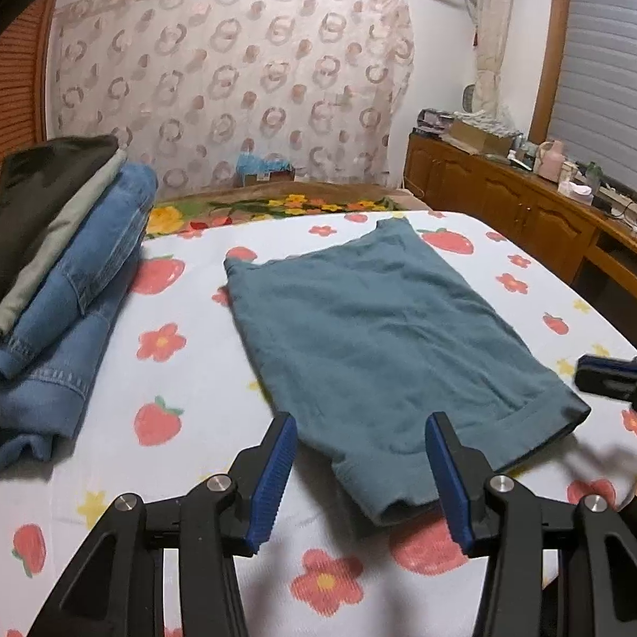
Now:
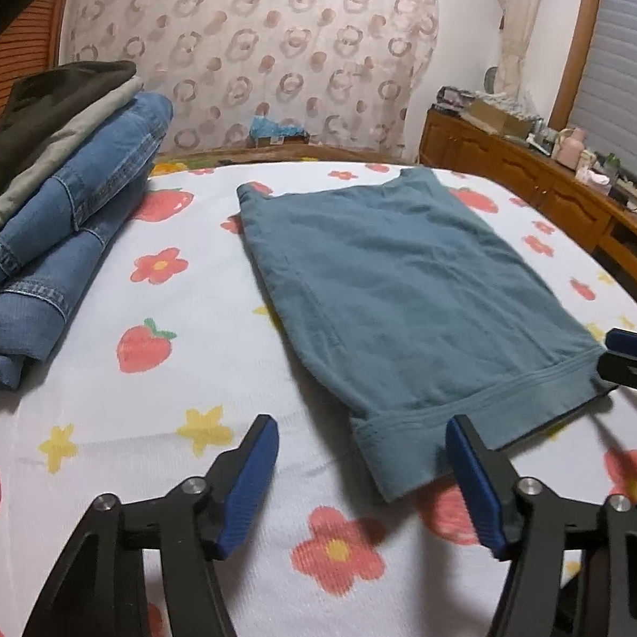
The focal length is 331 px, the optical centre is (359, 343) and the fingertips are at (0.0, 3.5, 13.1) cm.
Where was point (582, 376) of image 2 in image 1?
[549, 410]
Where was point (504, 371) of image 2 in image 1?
[467, 426]
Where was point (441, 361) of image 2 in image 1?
[407, 424]
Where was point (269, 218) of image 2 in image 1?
[255, 291]
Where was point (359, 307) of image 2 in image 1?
[337, 378]
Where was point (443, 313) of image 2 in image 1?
[413, 375]
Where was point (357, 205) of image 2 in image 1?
[335, 268]
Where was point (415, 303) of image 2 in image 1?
[388, 366]
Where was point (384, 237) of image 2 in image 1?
[359, 302]
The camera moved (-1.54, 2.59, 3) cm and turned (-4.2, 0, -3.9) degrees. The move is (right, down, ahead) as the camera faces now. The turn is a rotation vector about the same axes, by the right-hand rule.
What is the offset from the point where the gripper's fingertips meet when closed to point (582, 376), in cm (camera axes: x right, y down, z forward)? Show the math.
Same point in image 1: (549, 410)
Lens distortion: too large to triangulate
Depth ≈ 17.7 cm
Right of the camera ≈ 14.3 cm
Down from the camera ≈ 2.1 cm
From the fingertips = (right, down, depth) − fingertips = (14.3, 2.1, 17.7) − (0.0, 3.5, 13.1) = (14.3, -1.4, 4.6) cm
If I closed now, would that point be between the fingertips? no
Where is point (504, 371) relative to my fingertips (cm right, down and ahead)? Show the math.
Same point in image 1: (467, 426)
Lens distortion: too large to triangulate
Depth ≈ 16.7 cm
Right of the camera ≈ 7.9 cm
Down from the camera ≈ 1.6 cm
From the fingertips = (right, down, depth) − fingertips = (7.9, 1.6, 16.7) − (0.0, 3.5, 13.1) = (7.9, -1.9, 3.6) cm
If I closed now, would that point be between the fingertips? no
